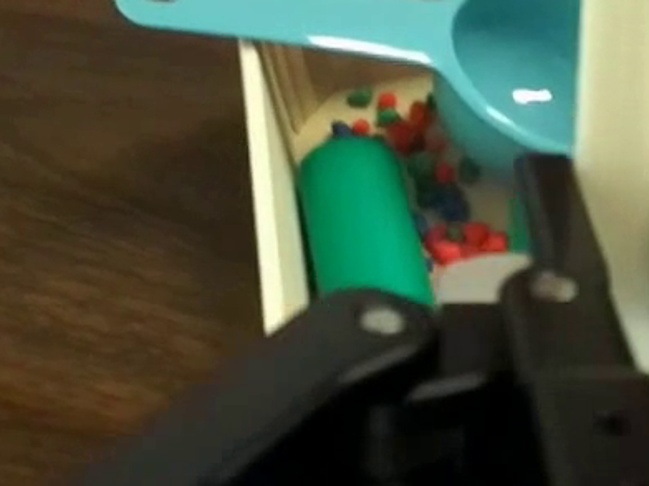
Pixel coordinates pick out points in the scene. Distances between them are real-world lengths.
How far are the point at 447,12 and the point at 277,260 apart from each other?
0.286 feet

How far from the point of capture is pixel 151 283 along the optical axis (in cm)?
34.8

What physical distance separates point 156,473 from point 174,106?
0.286m

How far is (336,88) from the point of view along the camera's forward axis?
36.6 cm

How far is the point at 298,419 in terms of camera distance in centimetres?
10.8

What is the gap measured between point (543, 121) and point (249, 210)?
9.2cm

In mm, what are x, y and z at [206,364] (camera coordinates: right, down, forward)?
(-31, 32, 332)

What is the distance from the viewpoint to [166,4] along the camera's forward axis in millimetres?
304

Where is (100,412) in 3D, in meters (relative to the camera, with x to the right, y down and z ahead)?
(-0.059, 0.044, 0.331)

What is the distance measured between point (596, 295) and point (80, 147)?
0.272 m

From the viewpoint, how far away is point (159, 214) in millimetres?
360

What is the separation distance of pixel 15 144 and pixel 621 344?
294 millimetres

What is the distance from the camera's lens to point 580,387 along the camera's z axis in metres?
0.105

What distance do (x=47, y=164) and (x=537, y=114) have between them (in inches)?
6.05

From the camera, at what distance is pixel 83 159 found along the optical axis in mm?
375

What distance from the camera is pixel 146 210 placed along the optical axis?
1.186ft

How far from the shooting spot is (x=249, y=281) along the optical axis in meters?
0.343

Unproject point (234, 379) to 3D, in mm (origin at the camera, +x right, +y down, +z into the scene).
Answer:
(-8, 12, 115)
